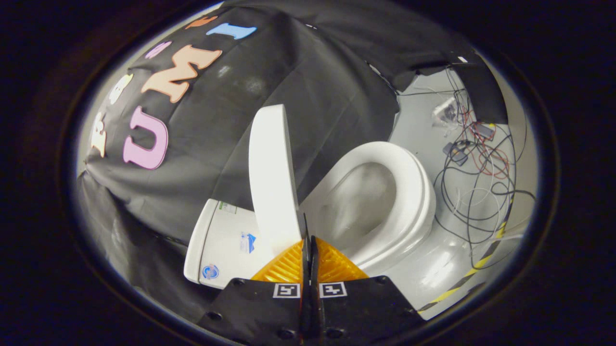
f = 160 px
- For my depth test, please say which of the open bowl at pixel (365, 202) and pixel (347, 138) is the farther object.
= pixel (347, 138)
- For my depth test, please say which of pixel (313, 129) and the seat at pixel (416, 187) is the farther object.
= pixel (313, 129)
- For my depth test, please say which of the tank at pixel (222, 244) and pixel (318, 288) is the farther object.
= tank at pixel (222, 244)
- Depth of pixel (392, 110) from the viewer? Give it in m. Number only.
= 0.802
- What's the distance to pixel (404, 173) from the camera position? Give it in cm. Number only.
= 24.6
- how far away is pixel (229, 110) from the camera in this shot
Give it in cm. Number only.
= 53.1
